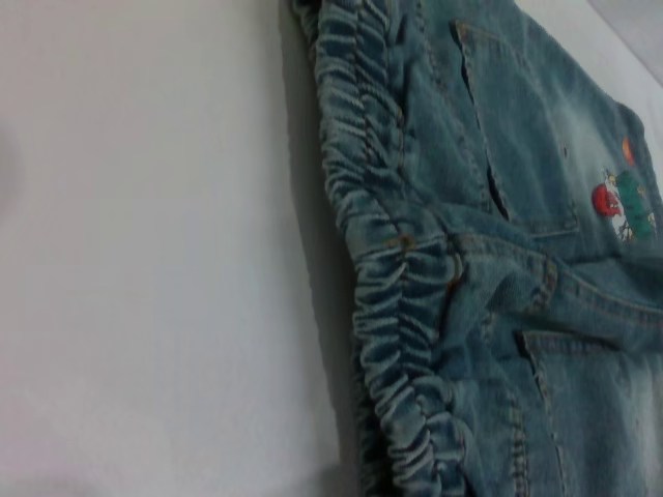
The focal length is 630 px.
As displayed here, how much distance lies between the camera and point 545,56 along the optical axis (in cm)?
47.8

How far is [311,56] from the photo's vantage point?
0.269 metres

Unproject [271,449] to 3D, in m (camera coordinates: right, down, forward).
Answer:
(-0.017, 0.063, 0.201)

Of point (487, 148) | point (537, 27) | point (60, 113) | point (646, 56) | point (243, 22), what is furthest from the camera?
point (646, 56)

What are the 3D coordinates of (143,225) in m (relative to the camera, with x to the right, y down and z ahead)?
(-0.054, -0.008, 0.190)

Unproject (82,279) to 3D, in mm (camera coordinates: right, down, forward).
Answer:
(-65, 8, 171)

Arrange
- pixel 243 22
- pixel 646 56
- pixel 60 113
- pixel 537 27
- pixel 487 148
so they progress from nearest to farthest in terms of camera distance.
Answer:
pixel 60 113 → pixel 243 22 → pixel 487 148 → pixel 537 27 → pixel 646 56

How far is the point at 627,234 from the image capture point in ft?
1.701

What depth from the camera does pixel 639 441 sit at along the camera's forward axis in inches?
15.46

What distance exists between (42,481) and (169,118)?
0.377 ft

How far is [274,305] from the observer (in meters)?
0.219

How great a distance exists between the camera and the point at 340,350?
0.238 m

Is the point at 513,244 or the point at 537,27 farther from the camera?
the point at 537,27

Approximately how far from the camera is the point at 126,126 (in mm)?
195

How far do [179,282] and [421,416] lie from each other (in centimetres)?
9.0

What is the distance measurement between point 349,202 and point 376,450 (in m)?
0.086

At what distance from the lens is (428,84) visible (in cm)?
30.5

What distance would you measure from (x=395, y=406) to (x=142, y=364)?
0.268 ft

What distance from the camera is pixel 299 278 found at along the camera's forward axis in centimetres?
23.3

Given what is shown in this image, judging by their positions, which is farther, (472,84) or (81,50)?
(472,84)

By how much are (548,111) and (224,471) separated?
0.366 m

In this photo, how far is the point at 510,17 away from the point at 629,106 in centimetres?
31.0

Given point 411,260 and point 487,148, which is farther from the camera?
point 487,148
